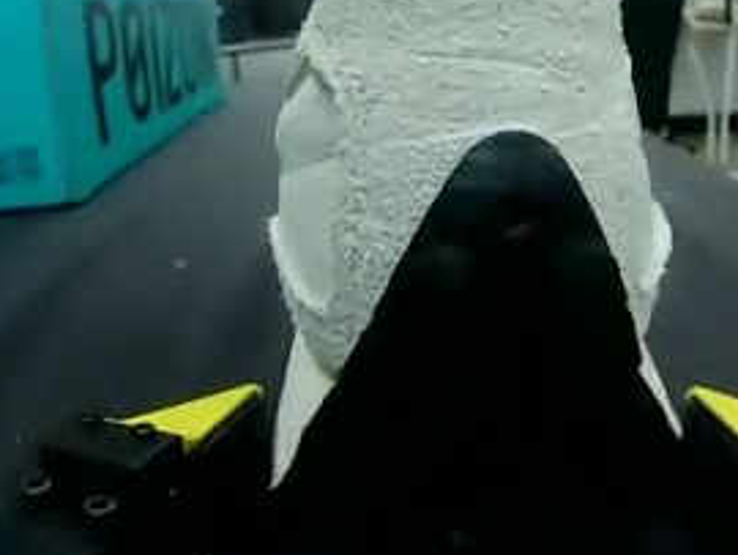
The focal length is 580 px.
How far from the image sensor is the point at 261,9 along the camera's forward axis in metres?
2.54

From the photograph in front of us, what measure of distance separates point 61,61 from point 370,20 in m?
0.31

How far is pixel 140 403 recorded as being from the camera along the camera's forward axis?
0.16m

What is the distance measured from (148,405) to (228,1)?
109.83 inches

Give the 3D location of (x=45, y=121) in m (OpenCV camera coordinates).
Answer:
(-0.207, -0.085, 0.313)

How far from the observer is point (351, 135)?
0.300ft

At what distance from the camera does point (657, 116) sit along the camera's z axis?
2023mm

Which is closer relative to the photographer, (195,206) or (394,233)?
(394,233)

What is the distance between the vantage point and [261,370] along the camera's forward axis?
175 millimetres

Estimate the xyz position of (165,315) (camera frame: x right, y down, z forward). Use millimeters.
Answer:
(-77, 16, 210)

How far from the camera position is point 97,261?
10.24 inches

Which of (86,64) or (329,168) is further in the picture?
(86,64)

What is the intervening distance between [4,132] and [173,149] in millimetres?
171

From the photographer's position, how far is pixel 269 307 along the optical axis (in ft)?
0.69

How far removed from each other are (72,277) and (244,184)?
0.14m

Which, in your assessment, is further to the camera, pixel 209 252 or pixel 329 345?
pixel 209 252

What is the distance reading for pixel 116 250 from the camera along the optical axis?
0.27m

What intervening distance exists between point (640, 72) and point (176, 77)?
1.93m

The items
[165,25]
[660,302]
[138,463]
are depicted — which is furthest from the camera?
[165,25]

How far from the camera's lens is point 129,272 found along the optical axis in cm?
24.6

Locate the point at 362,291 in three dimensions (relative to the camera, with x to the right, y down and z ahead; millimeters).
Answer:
(-1, 2, 97)

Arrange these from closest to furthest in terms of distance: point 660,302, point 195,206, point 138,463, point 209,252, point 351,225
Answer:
point 138,463, point 351,225, point 660,302, point 209,252, point 195,206

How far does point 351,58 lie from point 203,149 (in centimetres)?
39.5
